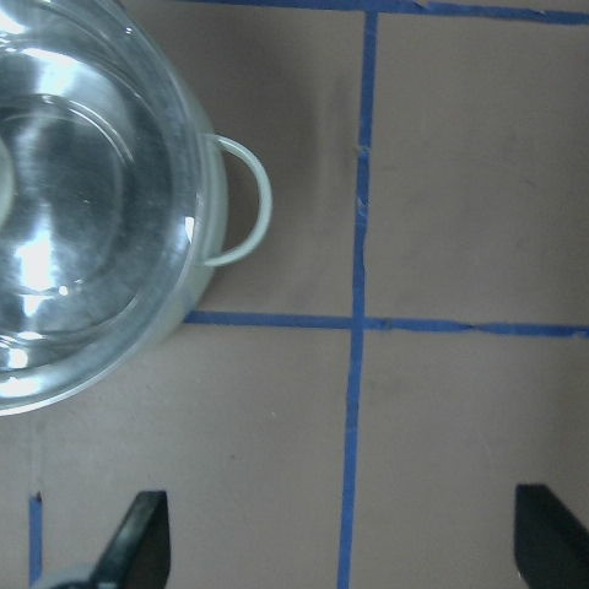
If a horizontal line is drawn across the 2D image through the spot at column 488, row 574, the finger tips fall above it.
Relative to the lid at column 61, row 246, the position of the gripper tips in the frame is lower.
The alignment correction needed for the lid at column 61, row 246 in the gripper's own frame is 17.2 centimetres to the left and 6.5 centimetres up.
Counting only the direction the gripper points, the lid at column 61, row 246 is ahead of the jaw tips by 23.8 centimetres.
